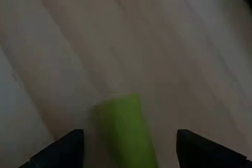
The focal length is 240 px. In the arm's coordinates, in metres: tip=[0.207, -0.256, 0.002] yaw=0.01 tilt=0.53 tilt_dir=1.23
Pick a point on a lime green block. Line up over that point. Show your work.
Lime green block: at (130, 151)
Spot straight below the gripper: (131, 138)
Error right in the image ≈ -0.001 m
Error up in the image ≈ -0.005 m
Image right, in the arm's axes = (cos(yaw), sin(yaw)) = (cos(0.01), sin(0.01)) = (1.000, 0.010)
Image up, in the arm's axes = (-sin(yaw), cos(yaw)) = (-0.010, 1.000)
Move = error right * image right + error up * image up = -0.001 * (1.000, 0.010) + (-0.005) * (-0.010, 1.000) = (-0.001, -0.005) m
Target = tip + move = (0.207, -0.256) + (-0.001, -0.005) = (0.206, -0.261) m
Length of the move = sqrt((-0.001)^2 + (-0.005)^2) = 0.005 m
Lined up before the move (within 0.02 m)? 0.005 < 0.02, so yes
